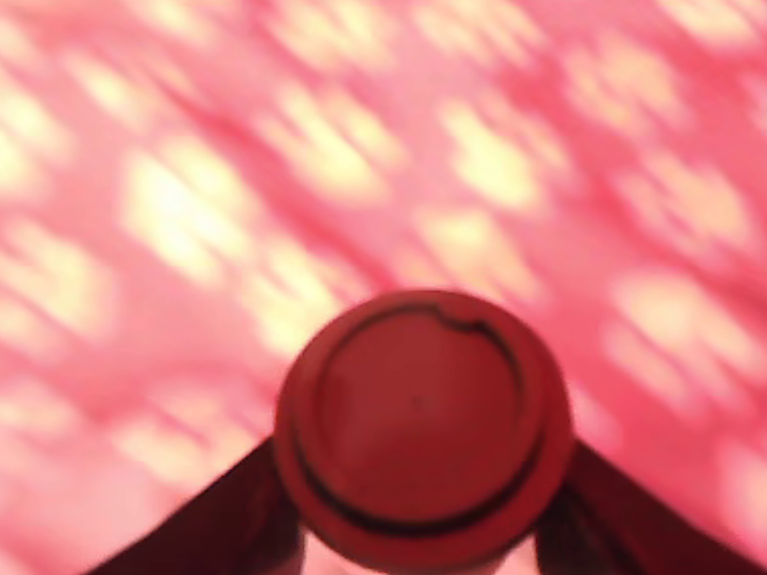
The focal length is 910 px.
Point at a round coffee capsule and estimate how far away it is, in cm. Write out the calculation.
Position in the image: (423, 425)
Opposite edges: (356, 564), (488, 300)
Size in the image = sqrt((488 - 356)^2 + (564 - 300)^2) = 295 px
Actual size: about 3.1 cm
Depth = focal length * actual size / size in the image = 910 * 3.1 / 295 = 9.6 cm
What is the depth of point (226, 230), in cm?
23.5
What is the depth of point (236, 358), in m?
0.22
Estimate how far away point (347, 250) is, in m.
0.23
